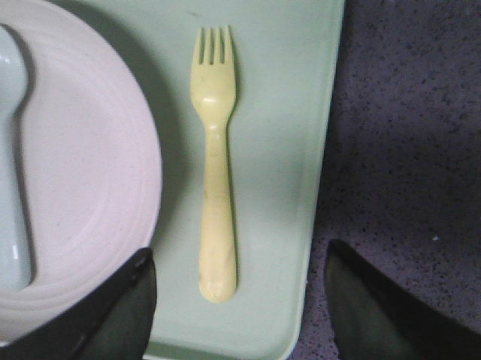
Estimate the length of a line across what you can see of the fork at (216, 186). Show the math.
Real span ≈ 15.5 cm
Opposite edges: (210, 28), (222, 300)
Span in the image = √((222 - 210)² + (300 - 28)²) = 272 px
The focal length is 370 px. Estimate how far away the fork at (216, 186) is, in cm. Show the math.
Depth = focal length · real span / span in the image = 370 · 15.5 / 272 = 21.1 cm
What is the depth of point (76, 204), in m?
0.222
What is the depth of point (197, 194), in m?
0.217
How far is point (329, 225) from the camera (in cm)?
20.9
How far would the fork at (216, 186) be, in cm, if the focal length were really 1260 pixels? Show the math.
Depth = focal length · real span / span in the image = 1260 · 15.5 / 272 = 71.8 cm
